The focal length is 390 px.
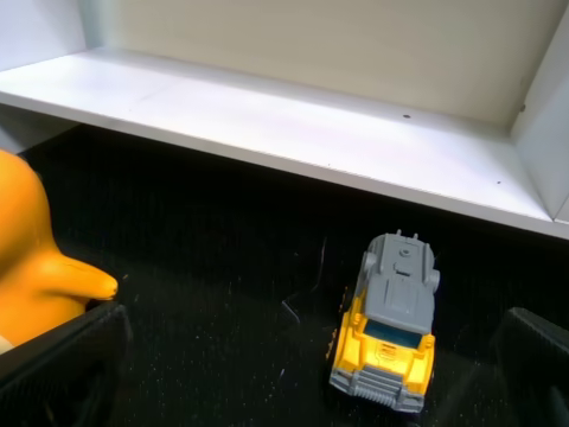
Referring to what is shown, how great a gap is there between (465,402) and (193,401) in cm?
17.2

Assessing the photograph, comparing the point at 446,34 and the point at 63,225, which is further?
the point at 446,34

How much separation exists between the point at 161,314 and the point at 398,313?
0.548ft

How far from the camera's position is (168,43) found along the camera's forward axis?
49.1cm

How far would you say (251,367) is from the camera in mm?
252

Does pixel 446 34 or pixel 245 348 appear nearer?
pixel 245 348

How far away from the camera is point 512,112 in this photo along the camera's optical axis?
408 millimetres

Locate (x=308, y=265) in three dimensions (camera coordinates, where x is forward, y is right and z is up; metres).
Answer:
(0.339, 0.022, -0.045)

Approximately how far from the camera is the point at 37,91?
1.204 feet

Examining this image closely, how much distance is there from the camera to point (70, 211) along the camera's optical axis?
36.5cm

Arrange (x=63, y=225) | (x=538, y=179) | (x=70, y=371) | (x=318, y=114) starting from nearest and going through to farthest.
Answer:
(x=70, y=371), (x=538, y=179), (x=63, y=225), (x=318, y=114)

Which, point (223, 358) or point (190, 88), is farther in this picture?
point (190, 88)

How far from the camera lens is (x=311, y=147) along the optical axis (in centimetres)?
32.4

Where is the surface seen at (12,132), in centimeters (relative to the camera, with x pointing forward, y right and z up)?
(42.7, -30.1, 9.0)

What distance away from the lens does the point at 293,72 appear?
0.462 m

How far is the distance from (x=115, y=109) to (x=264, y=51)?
196mm

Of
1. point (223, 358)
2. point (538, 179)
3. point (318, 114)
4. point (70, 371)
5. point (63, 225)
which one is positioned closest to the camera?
point (70, 371)

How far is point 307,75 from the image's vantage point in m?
0.459

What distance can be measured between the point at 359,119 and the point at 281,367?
253 millimetres

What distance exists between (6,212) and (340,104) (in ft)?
1.083

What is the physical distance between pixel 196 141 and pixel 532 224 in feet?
0.866

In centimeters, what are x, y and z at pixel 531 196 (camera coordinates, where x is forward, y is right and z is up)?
(29.5, 19.3, 1.3)

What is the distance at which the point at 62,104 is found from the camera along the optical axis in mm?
348
